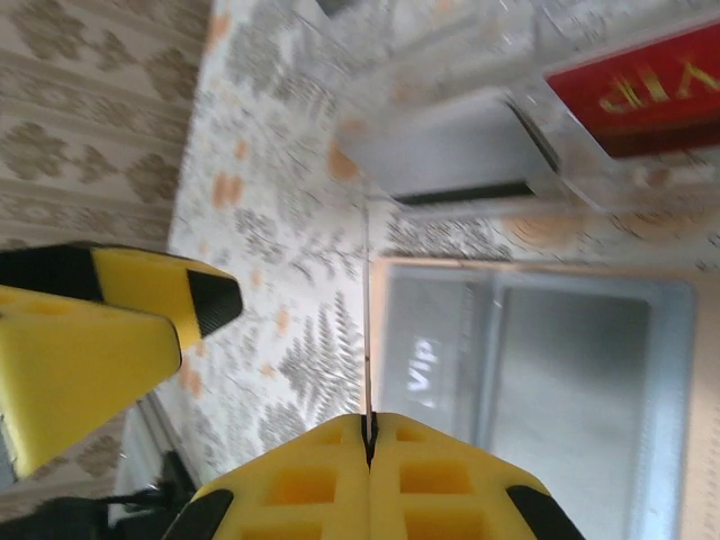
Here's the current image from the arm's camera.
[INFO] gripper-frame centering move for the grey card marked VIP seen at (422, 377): right by 1.1 in, down by 2.3 in
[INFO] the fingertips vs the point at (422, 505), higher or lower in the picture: higher
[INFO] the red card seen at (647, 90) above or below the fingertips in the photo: above
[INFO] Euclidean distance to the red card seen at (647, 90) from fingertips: 4.5 in
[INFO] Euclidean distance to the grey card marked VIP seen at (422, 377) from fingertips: 4.5 in
